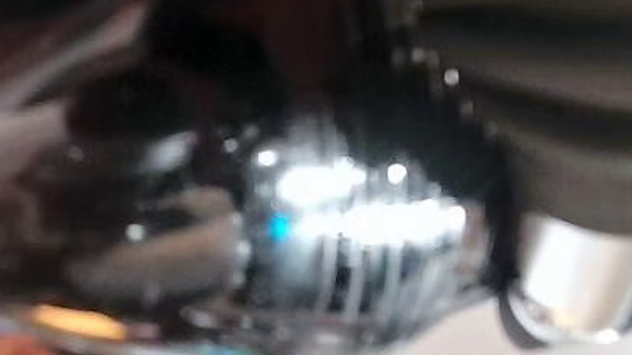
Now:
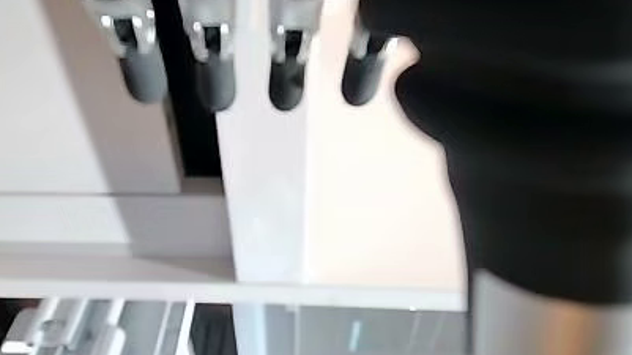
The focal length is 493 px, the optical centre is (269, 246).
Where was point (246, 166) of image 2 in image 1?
hidden
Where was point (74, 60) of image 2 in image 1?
out of view
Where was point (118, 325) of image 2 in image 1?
hidden
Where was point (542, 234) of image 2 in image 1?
on the gripper
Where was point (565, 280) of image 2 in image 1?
on the gripper
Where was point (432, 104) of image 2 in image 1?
on the gripper
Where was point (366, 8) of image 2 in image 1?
on the gripper
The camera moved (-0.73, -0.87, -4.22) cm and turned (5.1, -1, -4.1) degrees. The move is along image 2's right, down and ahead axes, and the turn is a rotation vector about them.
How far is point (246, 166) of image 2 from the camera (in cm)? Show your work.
Match in image 1: hidden, so can't triangulate
Depth ≈ 23.8 cm
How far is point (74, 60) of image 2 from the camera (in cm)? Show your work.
Match in image 1: out of view, so can't triangulate
Depth ≈ 24.2 cm
